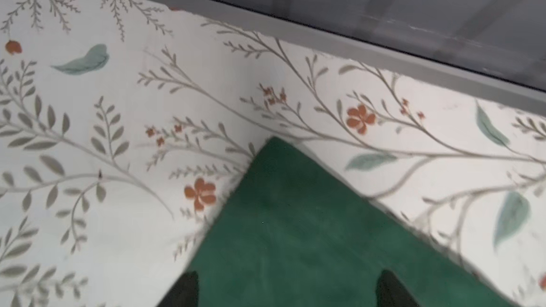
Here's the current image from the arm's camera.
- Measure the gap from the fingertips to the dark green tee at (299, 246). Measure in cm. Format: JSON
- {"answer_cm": 6.3}
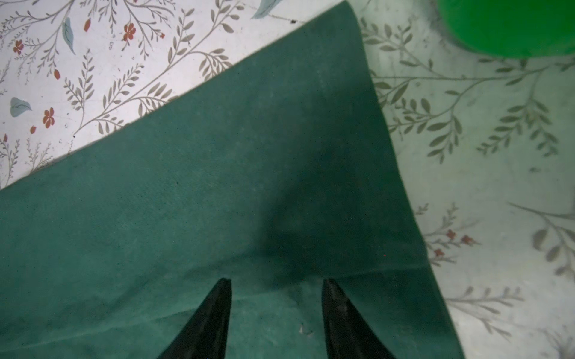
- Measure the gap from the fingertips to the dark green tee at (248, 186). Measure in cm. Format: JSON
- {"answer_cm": 5.5}
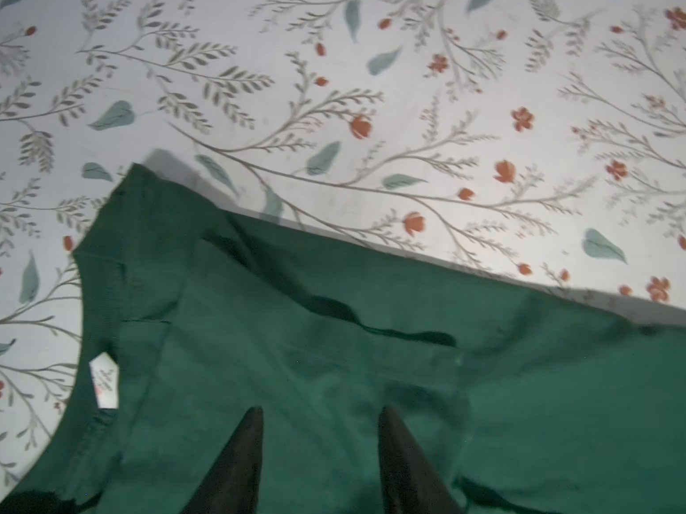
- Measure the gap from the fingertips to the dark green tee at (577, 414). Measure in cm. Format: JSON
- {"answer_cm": 19.3}
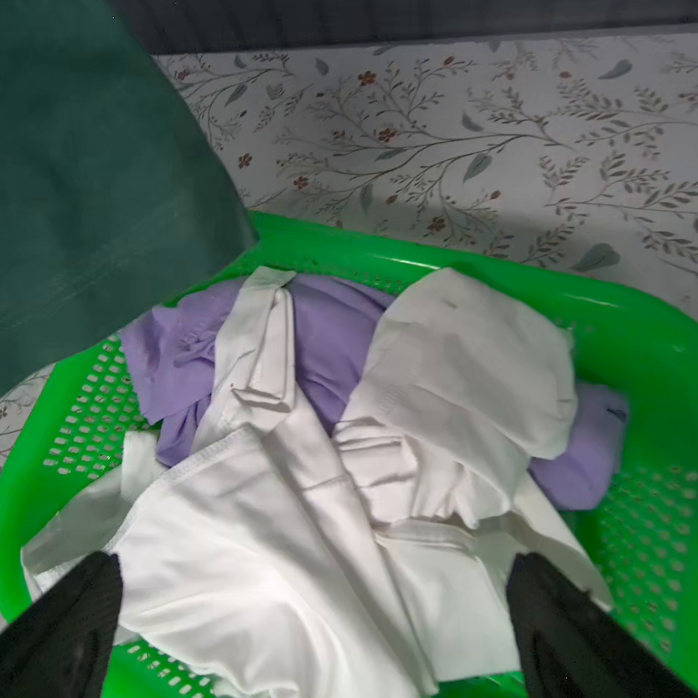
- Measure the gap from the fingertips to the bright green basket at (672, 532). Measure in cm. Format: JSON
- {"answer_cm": 18.9}
